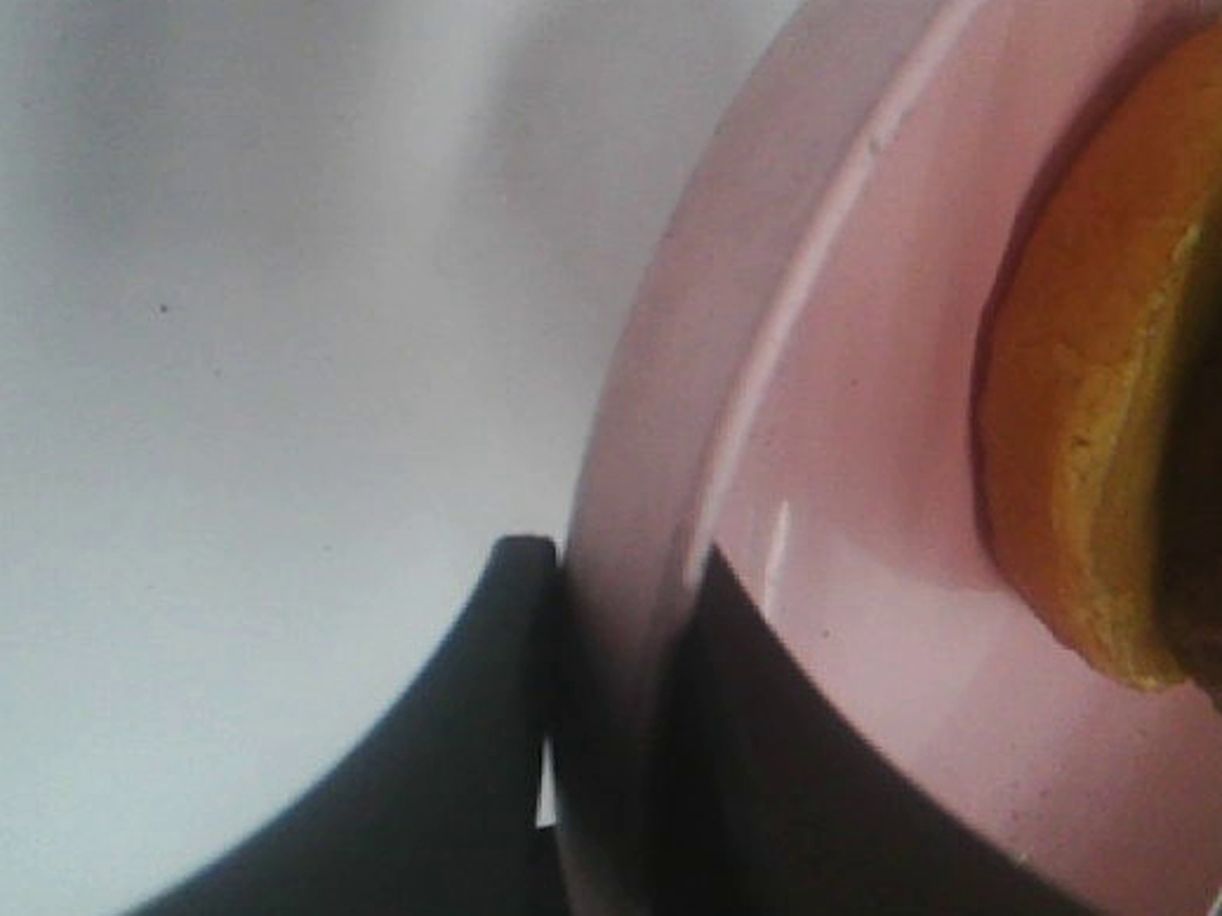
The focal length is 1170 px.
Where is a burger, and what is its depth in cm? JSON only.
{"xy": [1131, 408], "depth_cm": 14.7}
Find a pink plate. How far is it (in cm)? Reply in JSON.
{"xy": [884, 337], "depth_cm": 15.1}
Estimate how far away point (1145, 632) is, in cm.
16.1
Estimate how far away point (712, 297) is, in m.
0.095
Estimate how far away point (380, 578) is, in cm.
20.8
